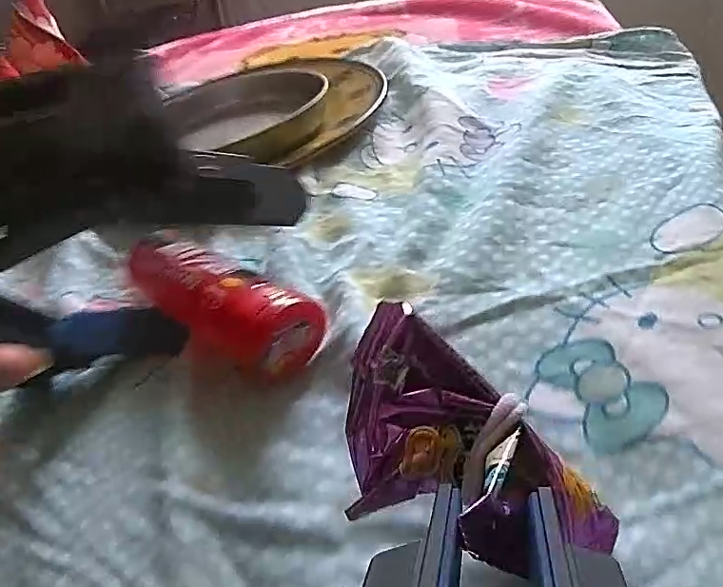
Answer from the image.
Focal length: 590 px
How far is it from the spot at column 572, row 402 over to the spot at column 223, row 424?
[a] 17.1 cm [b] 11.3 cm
b
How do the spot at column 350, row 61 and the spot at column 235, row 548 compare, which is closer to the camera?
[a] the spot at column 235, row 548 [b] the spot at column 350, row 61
a
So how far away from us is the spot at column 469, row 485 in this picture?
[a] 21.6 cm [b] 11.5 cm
b
